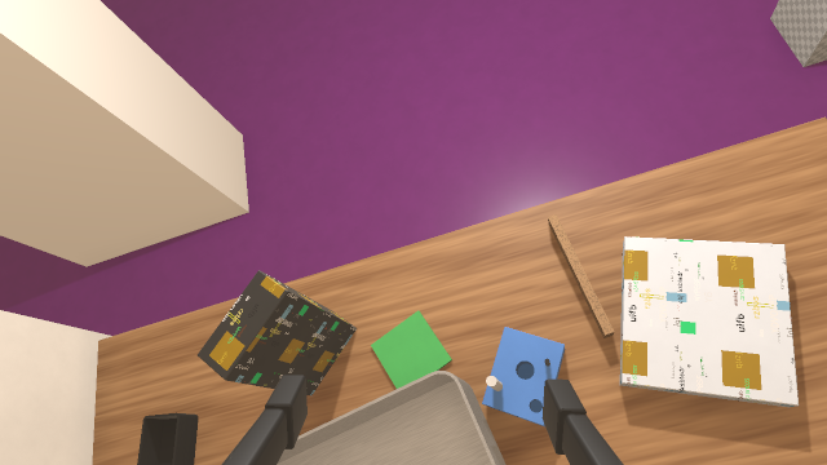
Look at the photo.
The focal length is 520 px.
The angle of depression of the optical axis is 63°.
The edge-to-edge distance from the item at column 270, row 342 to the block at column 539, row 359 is 17 centimetres.
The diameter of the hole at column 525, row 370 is 2 centimetres.
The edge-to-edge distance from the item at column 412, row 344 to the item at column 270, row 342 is 3 centimetres.
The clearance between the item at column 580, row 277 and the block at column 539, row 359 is 4 centimetres.
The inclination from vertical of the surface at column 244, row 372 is 0°.
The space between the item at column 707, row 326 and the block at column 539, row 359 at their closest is 5 centimetres.
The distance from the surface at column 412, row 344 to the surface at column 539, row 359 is 15 centimetres.
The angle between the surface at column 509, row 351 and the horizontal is 0°.
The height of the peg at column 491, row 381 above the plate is 5 centimetres.
